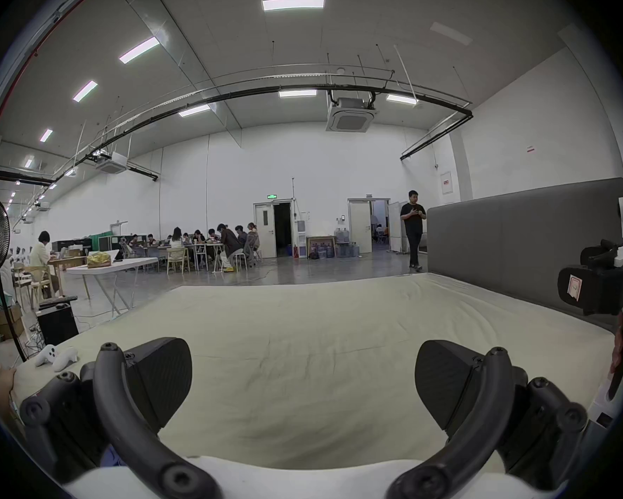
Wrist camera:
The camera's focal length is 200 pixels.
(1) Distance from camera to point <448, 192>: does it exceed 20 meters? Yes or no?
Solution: No.
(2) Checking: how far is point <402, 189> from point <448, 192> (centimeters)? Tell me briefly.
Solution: Straight-line distance, point <402, 189> to point <448, 192>: 210.9 centimeters.
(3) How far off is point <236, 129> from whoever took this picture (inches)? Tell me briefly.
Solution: Point <236, 129> has a depth from the camera of 250.3 inches.
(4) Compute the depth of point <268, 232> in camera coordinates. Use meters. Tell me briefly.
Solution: In camera coordinates, point <268, 232> has a depth of 7.458 meters.
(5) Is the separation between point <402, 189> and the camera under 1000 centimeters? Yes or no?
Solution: Yes.
